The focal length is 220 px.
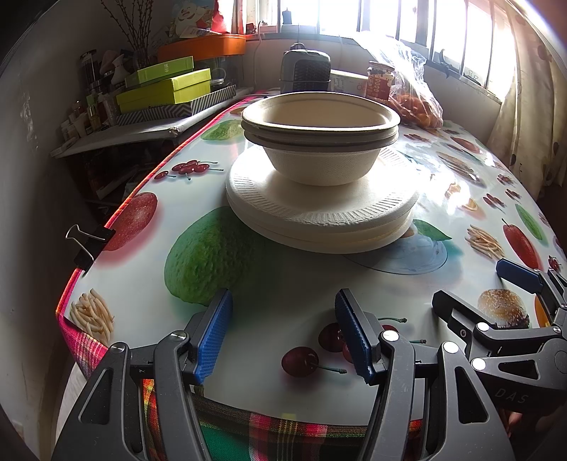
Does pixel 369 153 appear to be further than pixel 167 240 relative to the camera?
No

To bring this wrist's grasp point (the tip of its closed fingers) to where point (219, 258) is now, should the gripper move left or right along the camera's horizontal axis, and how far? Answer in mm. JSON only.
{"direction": "left", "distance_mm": 43}

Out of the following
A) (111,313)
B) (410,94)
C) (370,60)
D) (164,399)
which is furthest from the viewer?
(370,60)

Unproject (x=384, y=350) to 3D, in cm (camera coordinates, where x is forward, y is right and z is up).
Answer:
(6.8, 3.9, -4.3)

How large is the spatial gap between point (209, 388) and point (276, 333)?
0.049 metres

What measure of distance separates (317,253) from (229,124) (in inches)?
11.22

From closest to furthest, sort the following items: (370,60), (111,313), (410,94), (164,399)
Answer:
(164,399), (111,313), (410,94), (370,60)

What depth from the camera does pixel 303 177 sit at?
0.161m

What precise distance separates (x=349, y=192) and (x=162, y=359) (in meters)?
0.165

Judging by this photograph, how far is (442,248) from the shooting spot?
0.502 feet

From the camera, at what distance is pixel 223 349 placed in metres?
0.106

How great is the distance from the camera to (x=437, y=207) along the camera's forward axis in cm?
19.0

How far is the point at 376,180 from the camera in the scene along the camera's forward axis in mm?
176

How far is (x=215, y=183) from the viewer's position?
0.678ft

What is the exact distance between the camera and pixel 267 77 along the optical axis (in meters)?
0.635

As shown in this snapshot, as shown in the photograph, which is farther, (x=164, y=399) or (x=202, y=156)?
(x=202, y=156)

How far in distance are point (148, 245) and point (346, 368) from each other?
0.167 meters

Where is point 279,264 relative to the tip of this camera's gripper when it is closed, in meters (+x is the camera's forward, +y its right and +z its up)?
(0.014, -0.001, 0.017)

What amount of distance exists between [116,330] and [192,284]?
2.63 inches

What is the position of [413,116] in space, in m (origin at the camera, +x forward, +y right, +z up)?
(0.404, 0.324, 0.300)

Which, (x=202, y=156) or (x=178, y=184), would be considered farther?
(x=202, y=156)

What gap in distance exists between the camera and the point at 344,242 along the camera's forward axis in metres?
0.132

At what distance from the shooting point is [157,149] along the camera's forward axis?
0.630 m

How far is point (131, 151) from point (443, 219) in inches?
38.89

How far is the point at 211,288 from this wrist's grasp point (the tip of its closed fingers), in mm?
45

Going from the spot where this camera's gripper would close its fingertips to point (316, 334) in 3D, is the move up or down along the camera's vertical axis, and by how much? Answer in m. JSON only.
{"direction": "down", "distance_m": 0.019}

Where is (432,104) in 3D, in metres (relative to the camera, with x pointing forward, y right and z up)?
(0.392, 0.396, 0.351)
